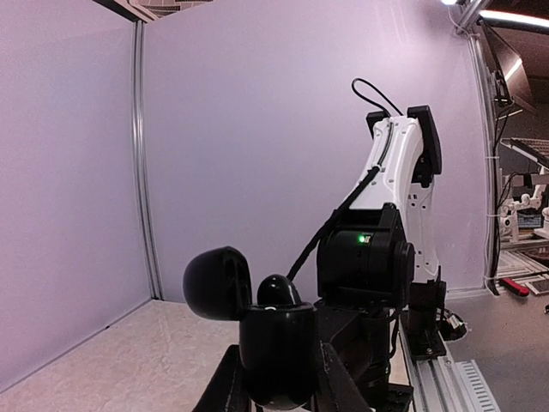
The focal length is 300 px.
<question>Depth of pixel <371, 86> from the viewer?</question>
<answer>28.4 inches</answer>
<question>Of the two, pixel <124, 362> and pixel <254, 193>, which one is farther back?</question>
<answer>pixel <254, 193></answer>
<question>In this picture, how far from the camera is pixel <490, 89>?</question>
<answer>24.4 inches</answer>
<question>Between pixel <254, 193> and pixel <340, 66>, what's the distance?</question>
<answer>16.5 inches</answer>
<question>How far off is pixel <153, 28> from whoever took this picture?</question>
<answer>33.6 inches</answer>
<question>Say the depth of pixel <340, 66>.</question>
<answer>29.1 inches</answer>
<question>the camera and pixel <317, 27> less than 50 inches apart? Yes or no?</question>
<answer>yes</answer>
